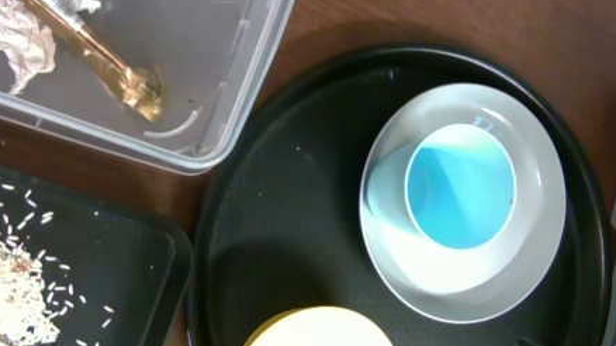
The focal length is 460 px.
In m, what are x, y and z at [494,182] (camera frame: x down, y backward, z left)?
(0.006, -0.296, -0.119)

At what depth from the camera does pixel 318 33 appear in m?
0.36

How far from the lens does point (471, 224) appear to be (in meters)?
0.30

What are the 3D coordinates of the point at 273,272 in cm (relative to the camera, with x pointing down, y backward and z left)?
(7.3, -33.3, 2.6)

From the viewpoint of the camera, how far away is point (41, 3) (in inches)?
10.04

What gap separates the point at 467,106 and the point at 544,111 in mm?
69

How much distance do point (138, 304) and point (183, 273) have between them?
0.04m

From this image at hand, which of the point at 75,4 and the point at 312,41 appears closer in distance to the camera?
the point at 75,4

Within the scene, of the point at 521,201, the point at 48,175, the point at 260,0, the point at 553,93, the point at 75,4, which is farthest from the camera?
the point at 553,93

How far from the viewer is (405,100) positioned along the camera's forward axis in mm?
373

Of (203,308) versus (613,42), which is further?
(613,42)

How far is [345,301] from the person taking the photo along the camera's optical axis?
1.142 ft

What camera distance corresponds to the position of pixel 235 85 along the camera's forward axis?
32.2cm

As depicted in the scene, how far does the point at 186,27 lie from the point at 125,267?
170 mm

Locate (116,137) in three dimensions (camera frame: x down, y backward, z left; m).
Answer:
(-0.023, -0.289, 0.123)

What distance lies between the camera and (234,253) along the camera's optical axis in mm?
325

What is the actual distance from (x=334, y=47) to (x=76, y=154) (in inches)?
7.97

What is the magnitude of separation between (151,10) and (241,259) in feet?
0.60

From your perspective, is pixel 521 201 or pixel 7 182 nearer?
pixel 7 182

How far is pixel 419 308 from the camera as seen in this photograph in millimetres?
344

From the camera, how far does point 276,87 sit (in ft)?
1.13

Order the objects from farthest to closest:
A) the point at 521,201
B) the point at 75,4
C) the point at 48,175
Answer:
the point at 521,201 → the point at 48,175 → the point at 75,4

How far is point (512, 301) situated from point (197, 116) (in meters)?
0.29
